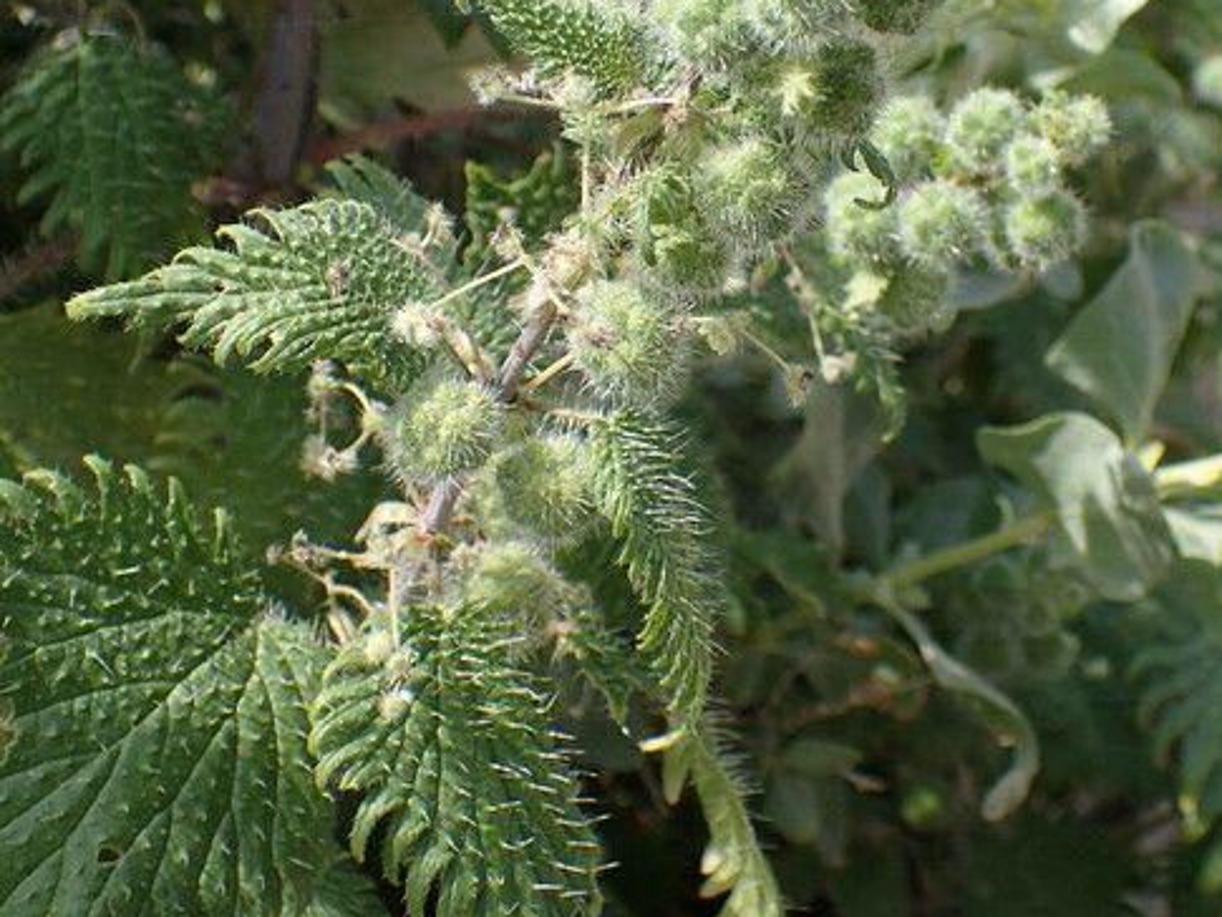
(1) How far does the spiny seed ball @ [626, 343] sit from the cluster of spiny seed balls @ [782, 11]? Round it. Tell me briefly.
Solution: I get 0.03 m.
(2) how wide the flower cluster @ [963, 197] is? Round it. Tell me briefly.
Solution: About 0.02 m.
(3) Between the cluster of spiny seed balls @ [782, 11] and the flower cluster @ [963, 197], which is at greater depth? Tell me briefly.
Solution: Looks like the flower cluster.
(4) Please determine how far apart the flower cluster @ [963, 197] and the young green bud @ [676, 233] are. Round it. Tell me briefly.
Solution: About 0.04 m.
